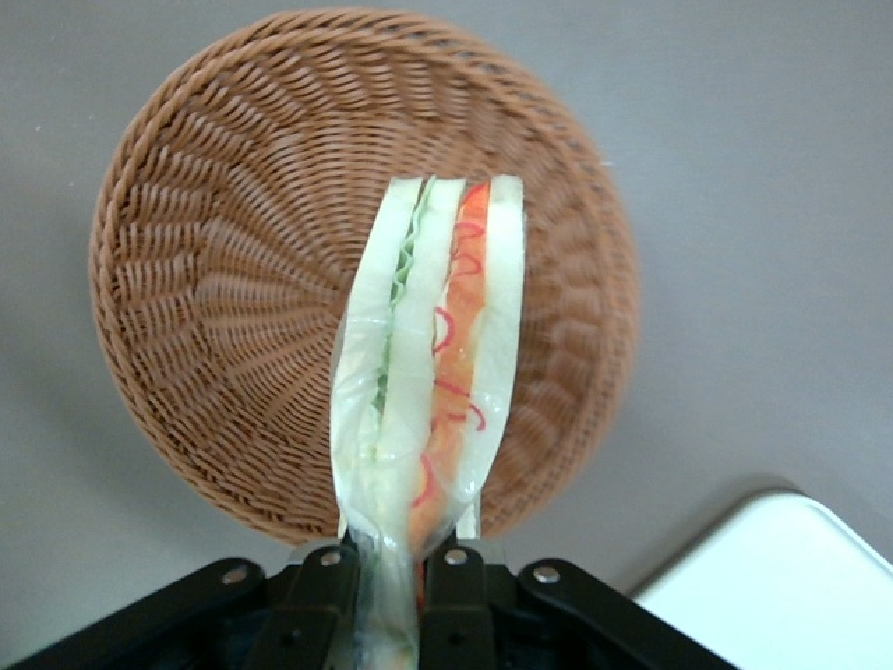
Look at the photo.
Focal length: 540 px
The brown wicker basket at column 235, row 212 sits 31.9 centimetres from the camera.
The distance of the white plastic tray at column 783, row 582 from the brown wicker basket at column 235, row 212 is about 41.9 centimetres.
